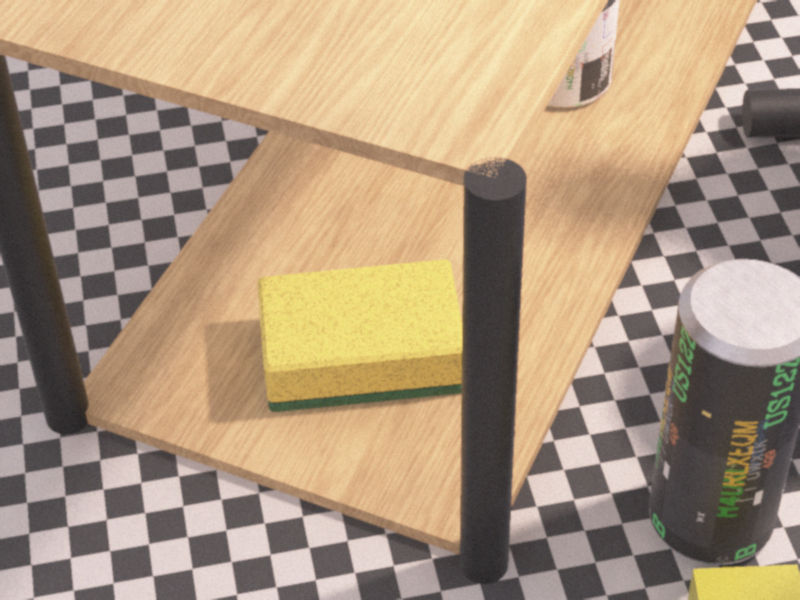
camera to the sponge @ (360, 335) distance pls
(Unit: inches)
29.3

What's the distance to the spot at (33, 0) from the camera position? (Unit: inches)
24.3

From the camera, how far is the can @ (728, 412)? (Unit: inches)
24.8

